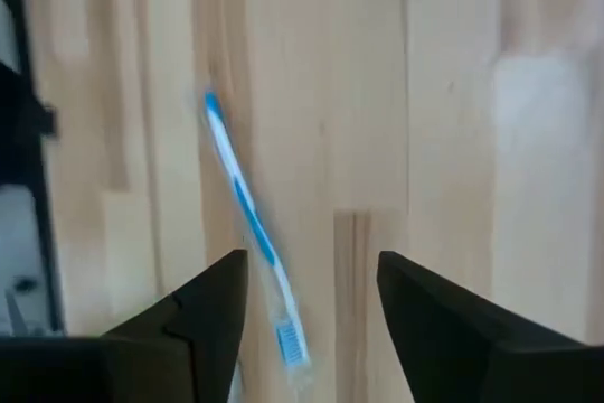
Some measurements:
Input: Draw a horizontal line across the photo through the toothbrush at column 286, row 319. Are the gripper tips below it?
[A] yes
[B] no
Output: B
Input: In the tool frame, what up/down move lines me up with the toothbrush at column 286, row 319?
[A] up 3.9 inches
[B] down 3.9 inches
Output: B
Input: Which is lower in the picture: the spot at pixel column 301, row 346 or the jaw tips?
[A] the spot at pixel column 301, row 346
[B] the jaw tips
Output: A
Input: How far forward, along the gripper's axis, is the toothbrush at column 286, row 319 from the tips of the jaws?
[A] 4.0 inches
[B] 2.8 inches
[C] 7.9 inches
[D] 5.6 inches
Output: A
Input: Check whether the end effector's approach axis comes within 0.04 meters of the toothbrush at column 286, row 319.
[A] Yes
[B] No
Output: B
